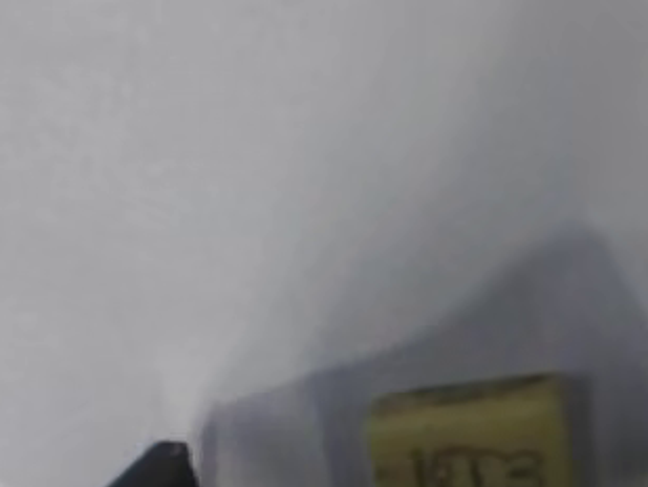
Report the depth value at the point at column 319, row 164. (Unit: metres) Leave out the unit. 0.116
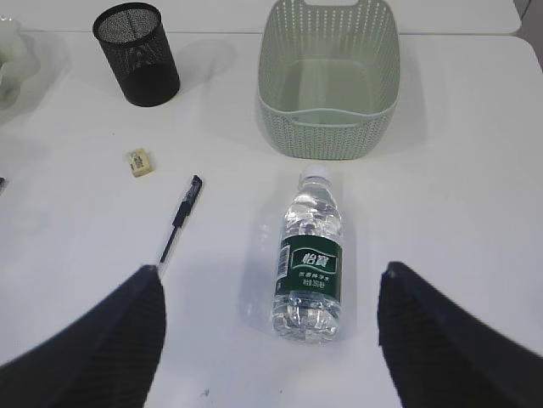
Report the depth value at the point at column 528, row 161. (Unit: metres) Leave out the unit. 0.478
